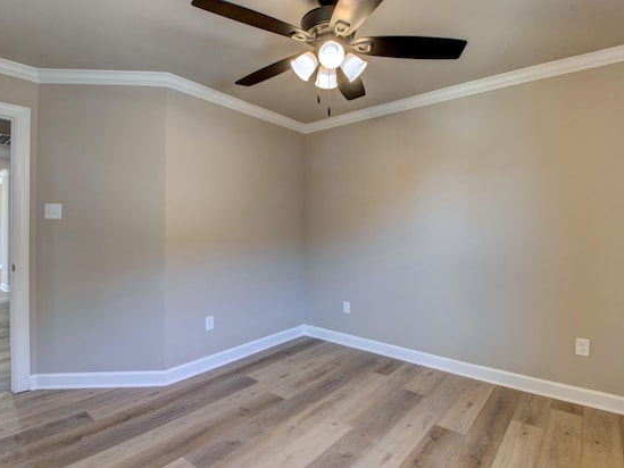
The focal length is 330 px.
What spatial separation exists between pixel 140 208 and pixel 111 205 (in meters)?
0.21

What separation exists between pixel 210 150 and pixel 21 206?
146cm

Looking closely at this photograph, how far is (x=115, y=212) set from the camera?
104 inches

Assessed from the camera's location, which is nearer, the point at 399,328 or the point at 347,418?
the point at 347,418

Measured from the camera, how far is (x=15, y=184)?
8.12 ft

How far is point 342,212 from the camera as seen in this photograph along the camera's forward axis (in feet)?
11.9

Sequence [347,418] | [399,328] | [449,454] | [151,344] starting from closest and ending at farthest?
[449,454] < [347,418] < [151,344] < [399,328]

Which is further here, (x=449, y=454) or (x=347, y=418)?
(x=347, y=418)

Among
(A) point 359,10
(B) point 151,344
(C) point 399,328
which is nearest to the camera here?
(A) point 359,10

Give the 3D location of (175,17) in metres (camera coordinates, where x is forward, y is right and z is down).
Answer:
(1.92, -0.78, -1.24)

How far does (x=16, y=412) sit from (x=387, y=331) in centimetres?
294

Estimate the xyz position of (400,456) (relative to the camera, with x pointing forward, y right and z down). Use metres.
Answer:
(1.85, 0.49, 1.24)

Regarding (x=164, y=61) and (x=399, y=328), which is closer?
(x=164, y=61)

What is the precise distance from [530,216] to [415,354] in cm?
156

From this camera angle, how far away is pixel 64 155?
2.58 metres

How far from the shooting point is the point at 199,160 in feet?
9.61

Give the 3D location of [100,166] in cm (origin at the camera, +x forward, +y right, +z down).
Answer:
(262, -165, -53)

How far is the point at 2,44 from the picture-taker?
7.16ft

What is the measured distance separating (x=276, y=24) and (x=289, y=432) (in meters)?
2.26

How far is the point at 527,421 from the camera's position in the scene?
216 centimetres

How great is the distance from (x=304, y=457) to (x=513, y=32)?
2.79 metres

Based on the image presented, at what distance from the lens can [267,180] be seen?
3563mm

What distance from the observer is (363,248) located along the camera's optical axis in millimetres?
3470
